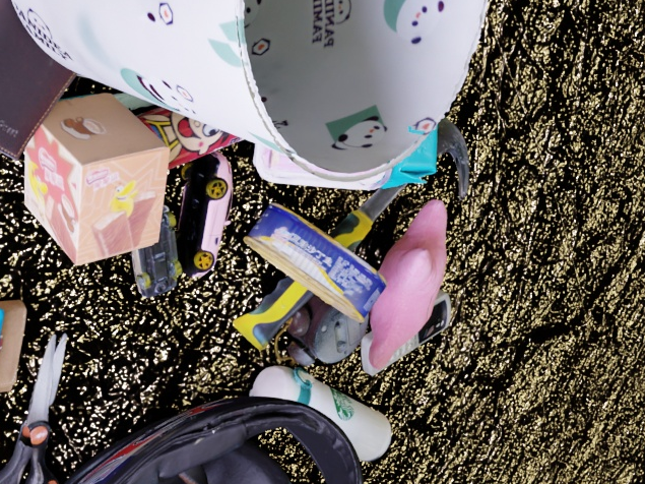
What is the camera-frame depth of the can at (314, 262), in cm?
94.6
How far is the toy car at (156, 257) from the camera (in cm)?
85.8
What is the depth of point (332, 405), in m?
1.07
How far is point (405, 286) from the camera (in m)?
1.05
